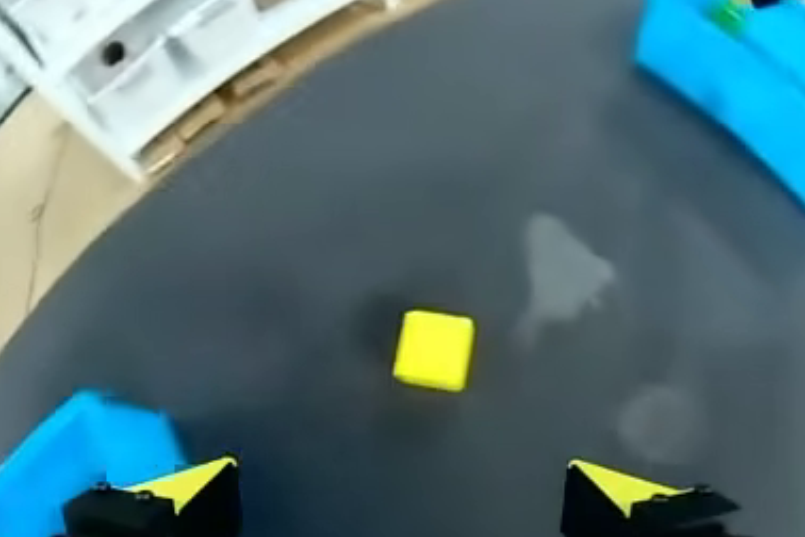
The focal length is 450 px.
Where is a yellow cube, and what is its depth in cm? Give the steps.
Location: (433, 342)
Edges: (428, 387), (440, 314)
Span in the image = sqrt((440 - 428)^2 + (387 - 314)^2) = 74 px
Real span: about 3.5 cm
Distance from the camera = focal length * real span / span in the image = 450 * 3.5 / 74 = 21.3 cm
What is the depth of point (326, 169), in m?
0.288
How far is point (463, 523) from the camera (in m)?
0.203
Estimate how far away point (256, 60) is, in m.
1.351
